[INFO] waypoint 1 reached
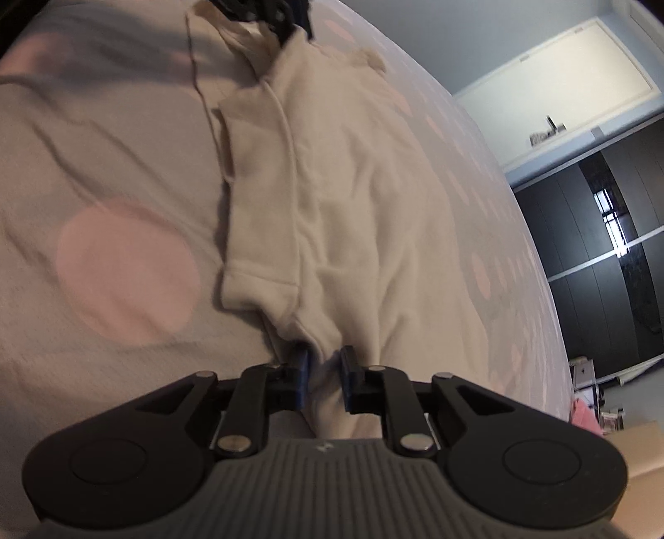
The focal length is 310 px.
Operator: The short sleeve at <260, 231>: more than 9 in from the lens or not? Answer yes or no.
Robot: no
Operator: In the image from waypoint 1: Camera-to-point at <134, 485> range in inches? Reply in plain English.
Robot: Maybe 1.5 in.
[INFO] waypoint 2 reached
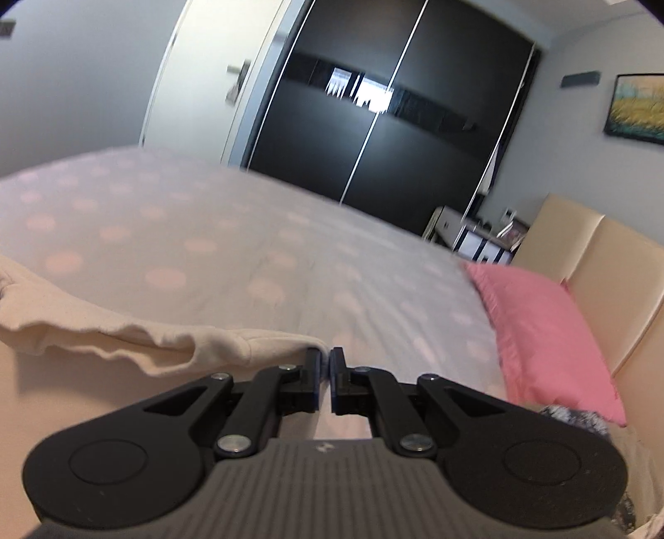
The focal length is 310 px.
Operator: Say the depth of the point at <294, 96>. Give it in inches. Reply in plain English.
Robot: Its depth is about 79.2 in.
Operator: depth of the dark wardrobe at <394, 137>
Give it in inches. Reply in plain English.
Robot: Around 82.4 in.
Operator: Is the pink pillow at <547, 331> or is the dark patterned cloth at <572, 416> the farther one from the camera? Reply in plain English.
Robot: My answer is the pink pillow.
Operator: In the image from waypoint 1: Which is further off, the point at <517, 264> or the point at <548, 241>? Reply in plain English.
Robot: The point at <548, 241> is farther.
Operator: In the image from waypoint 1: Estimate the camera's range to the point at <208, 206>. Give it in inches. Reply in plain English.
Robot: It's about 7.3 in away.
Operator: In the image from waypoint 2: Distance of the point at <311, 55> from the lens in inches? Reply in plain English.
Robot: Approximately 73.2 in.
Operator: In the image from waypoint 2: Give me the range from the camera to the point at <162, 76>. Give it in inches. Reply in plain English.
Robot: 75.1 in from the camera.
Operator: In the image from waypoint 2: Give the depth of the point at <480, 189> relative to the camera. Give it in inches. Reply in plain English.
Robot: Maybe 85.6 in.
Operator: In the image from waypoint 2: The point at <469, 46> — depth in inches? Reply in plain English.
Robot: Maybe 66.8 in.
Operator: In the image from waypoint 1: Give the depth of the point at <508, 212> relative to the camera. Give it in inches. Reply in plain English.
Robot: Maybe 40.8 in.
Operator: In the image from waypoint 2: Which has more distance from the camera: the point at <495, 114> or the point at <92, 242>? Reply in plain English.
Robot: The point at <495, 114> is more distant.
